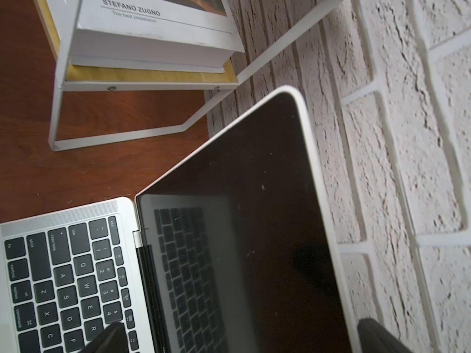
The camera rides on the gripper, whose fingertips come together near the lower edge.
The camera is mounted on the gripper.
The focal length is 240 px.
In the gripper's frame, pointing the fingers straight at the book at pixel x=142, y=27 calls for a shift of 85 mm left and 116 mm up.
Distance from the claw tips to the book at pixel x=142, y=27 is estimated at 222 mm.
